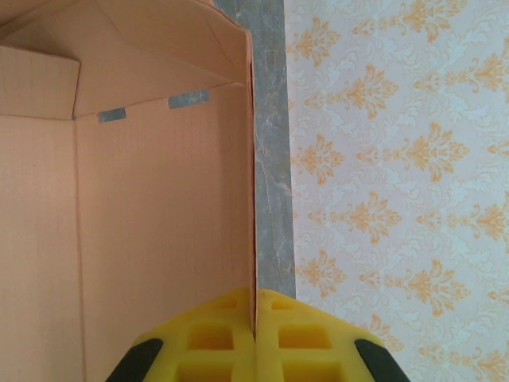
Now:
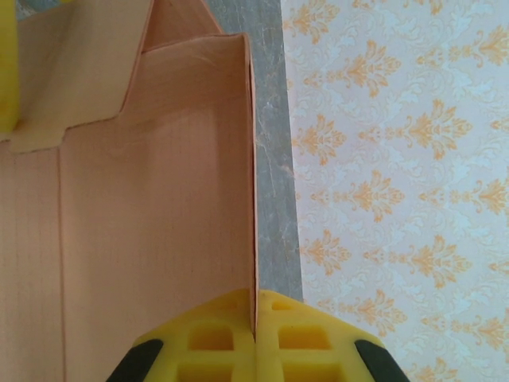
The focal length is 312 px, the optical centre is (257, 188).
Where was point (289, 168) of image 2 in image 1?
[287, 186]
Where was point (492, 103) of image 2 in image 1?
[489, 127]
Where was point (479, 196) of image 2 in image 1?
[477, 221]
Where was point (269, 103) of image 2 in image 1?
[268, 120]
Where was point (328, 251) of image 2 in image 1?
[323, 272]
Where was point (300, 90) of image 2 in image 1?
[300, 110]
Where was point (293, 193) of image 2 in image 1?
[291, 211]
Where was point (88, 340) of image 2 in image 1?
[59, 333]
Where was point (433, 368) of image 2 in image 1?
out of view
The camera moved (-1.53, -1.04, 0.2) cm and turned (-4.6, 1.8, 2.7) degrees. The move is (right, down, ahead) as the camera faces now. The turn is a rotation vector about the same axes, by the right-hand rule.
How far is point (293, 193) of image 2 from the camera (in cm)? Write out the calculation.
Match in image 1: (291, 211)
Lens distortion: small
Without the rotation = (291, 211) rotated by (4.6, -1.8, -2.7) degrees = (281, 184)
Shift in x = 281 - 293 = -12 px
Pixels from centre = 281 - 257 = 24 px
Depth = (focal length * move right - pixels from centre * move ahead) / shift = (312 * (-1.53) - 24 * 0.2) / (-12) = (-477.36 - 4.8) / (-12) = -482.16 / (-12) = 40.2 cm
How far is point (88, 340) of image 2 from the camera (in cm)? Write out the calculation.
Match in image 1: (59, 333)
Lens distortion: small
Without the rotation = (59, 333) rotated by (4.6, -1.8, -2.7) degrees = (59, 315)
Shift in x = 59 - 88 = -29 px
Pixels from centre = 59 - 257 = -198 px
Depth = (focal length * move right - pixels from centre * move ahead) / shift = (312 * (-1.53) - (-198) * 0.2) / (-29) = (-477.36 - (-39.6)) / (-29) = -437.76 / (-29) = 15.1 cm
